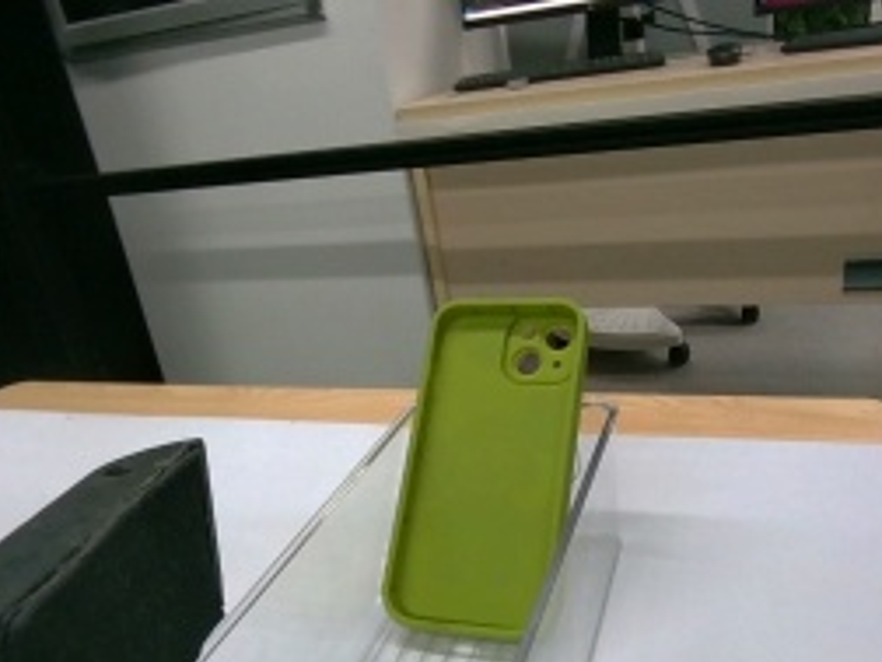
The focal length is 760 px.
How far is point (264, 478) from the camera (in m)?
0.47
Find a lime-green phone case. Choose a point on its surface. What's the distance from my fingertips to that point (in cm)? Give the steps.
Where the fingertips would meet: at (559, 463), depth ≈ 11.2 cm
Lime-green phone case: at (488, 478), depth ≈ 33.4 cm
Forward = object depth − fingertip depth = 33.4 − 11.2 = 22.2 cm
Right of the fingertips ≈ -1.3 cm
Down from the fingertips ≈ 1.9 cm
Distance = √(forward² + right² + down²) = √(22.2² + (-1.3)² + 1.9²) = 22.3 cm
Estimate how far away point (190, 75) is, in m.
1.54
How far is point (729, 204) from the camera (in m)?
1.36
